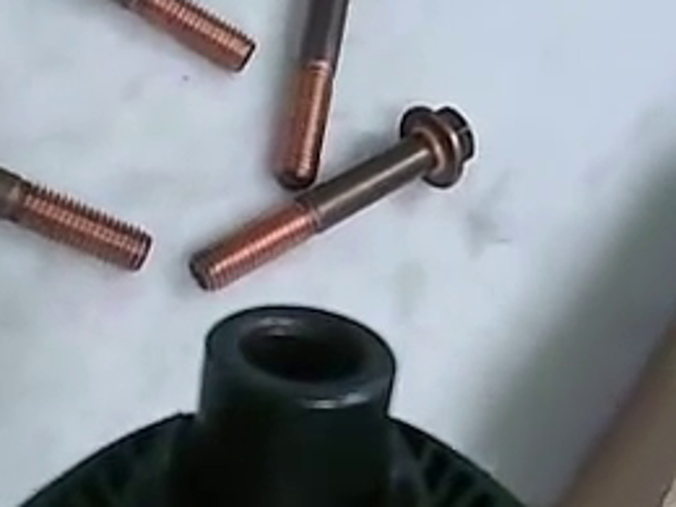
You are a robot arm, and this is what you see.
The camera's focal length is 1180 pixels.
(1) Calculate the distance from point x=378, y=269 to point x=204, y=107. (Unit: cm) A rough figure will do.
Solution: roughly 5 cm
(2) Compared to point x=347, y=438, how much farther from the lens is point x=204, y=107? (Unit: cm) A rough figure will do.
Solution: roughly 15 cm
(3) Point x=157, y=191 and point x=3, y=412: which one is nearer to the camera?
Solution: point x=3, y=412
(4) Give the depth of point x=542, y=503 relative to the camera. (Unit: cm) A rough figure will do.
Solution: roughly 26 cm
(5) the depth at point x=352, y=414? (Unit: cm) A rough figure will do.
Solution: roughly 11 cm
